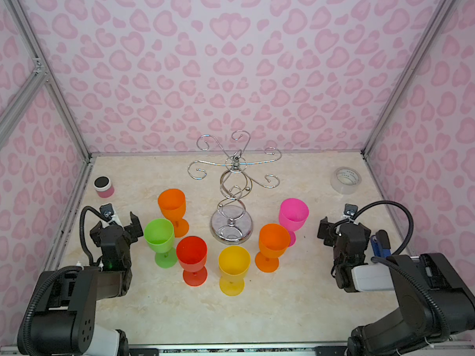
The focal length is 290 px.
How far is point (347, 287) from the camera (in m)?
0.715
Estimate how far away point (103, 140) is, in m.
1.215
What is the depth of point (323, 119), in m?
1.149
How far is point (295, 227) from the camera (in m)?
0.882
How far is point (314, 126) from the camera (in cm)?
117.1
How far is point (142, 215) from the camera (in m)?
1.043
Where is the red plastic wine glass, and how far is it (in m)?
(191, 252), 0.800 m
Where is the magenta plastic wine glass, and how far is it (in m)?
(293, 213), 0.894 m
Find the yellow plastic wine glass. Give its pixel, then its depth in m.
(234, 261), 0.814 m
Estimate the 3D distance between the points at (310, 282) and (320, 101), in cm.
63.6
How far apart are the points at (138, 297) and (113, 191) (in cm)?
41.6
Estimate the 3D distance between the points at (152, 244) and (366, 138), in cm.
96.8
